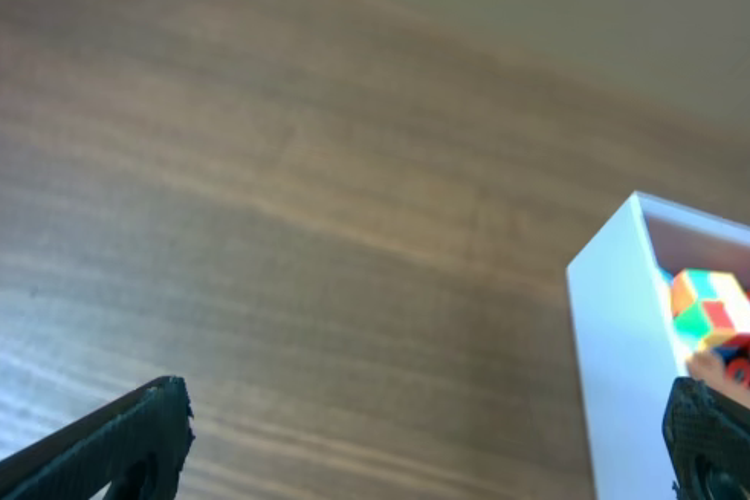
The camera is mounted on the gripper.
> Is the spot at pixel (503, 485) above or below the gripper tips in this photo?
Below.
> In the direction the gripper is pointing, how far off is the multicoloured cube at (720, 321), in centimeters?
Around 20.8 cm.
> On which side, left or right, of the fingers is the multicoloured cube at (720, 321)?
Right.
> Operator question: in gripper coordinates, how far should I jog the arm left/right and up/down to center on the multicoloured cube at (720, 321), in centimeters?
20.2 cm to the right, 13.9 cm down.
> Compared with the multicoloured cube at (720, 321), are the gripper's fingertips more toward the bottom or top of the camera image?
Bottom.
